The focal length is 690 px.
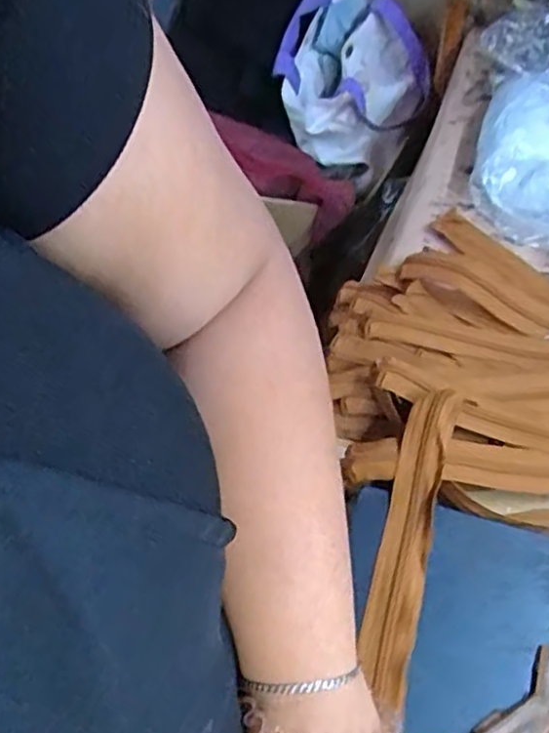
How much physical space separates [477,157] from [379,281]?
0.535 ft

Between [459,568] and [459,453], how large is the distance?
76 millimetres

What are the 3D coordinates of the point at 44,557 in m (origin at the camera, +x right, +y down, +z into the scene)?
(-0.061, 0.051, 0.178)

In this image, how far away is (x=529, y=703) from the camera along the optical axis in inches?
13.86

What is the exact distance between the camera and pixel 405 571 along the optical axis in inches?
15.63

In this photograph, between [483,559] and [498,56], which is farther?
[498,56]

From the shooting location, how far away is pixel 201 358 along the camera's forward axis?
0.31m

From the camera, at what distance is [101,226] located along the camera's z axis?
245 millimetres

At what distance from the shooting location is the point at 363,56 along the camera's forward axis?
33.03 inches

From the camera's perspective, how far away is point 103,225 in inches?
9.65

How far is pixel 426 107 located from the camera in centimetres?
86.2

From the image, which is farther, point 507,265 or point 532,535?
point 507,265

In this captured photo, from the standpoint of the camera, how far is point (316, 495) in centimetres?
32.6

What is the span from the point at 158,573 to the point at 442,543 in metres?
0.25

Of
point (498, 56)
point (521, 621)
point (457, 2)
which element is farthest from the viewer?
point (457, 2)

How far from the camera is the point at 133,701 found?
0.633 feet

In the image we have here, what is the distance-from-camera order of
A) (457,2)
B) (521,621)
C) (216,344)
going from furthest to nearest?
(457,2) > (521,621) > (216,344)

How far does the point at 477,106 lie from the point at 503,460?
0.37 metres

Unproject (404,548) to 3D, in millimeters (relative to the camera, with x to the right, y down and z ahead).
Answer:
(77, 108, 407)

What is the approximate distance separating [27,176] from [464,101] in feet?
1.86

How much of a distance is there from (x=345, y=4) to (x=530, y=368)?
0.56m

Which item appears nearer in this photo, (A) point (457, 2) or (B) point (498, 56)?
(B) point (498, 56)

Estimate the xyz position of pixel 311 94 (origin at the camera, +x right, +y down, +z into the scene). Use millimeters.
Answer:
(42, -315, 838)
